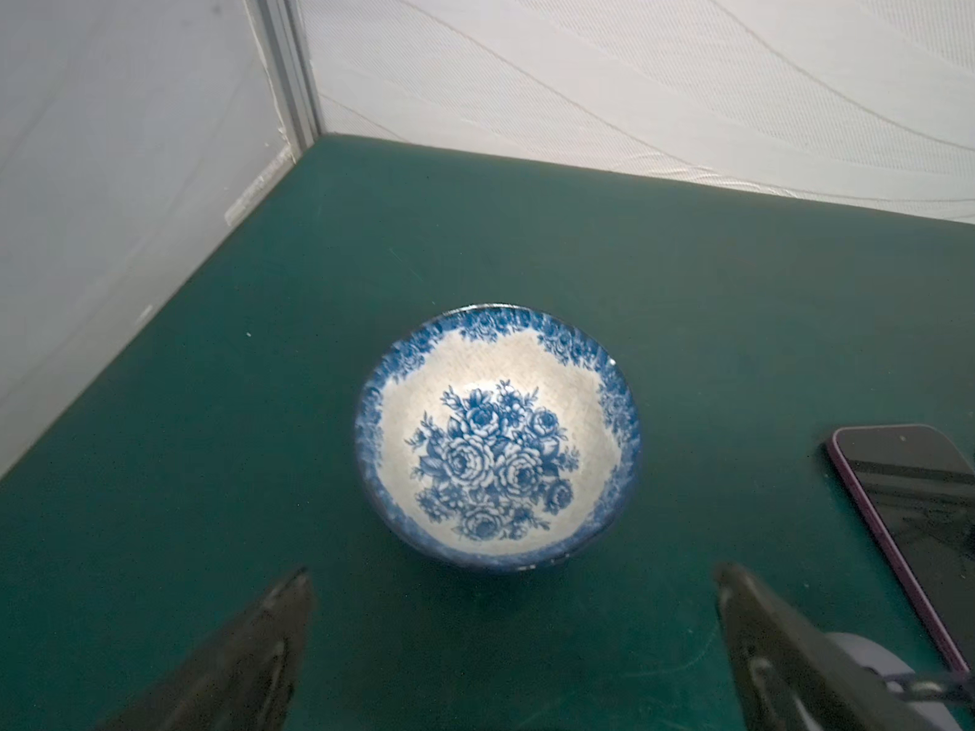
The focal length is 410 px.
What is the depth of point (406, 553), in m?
0.187
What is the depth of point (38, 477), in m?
0.196
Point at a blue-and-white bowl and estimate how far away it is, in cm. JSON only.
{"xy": [497, 422], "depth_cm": 21.9}
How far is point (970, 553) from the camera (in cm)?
20.0
